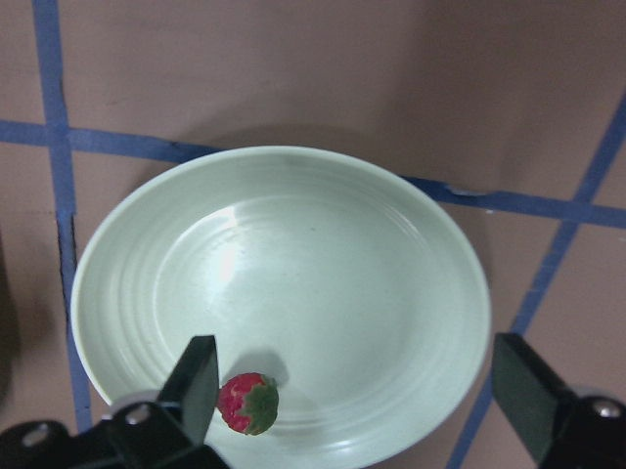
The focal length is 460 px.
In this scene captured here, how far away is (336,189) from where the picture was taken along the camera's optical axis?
0.192m

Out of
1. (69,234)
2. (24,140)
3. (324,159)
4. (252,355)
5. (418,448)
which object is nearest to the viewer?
(324,159)

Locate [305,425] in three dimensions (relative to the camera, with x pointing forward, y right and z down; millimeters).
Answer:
(265, -9, 112)

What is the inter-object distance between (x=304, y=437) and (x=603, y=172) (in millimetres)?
209

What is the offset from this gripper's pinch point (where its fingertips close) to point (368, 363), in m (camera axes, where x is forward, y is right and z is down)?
(0.089, 0.014, 0.032)

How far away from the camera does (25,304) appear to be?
0.785 feet

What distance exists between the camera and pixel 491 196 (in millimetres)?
208

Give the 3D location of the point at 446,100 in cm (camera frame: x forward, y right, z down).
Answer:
(18.8, 5.2, -5.5)

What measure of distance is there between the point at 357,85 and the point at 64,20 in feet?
0.382

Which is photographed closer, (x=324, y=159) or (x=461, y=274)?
(x=324, y=159)

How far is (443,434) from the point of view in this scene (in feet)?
0.930

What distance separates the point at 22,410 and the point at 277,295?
184 mm

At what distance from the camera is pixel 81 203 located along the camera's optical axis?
21.1cm

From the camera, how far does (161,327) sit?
236 millimetres

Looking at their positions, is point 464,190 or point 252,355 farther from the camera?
point 252,355

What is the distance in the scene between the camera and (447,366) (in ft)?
0.773

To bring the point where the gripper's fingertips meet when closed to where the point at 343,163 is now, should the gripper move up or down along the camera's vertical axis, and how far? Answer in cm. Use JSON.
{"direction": "up", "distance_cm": 6.5}

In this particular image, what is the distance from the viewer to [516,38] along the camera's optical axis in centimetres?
17.7

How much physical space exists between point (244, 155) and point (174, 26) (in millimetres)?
58

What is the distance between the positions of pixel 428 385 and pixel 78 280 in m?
0.179

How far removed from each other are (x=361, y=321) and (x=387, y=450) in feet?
0.264

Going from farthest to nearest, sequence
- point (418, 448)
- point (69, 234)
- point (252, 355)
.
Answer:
point (418, 448) > point (252, 355) > point (69, 234)

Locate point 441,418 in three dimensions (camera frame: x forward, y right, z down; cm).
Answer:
(23.9, 6.3, 9.7)

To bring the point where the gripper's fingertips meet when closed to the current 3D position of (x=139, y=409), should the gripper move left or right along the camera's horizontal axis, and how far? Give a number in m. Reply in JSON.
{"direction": "left", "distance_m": 0.051}

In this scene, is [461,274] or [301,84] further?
[461,274]

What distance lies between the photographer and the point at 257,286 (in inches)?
8.87

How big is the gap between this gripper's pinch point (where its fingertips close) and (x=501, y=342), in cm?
4.8
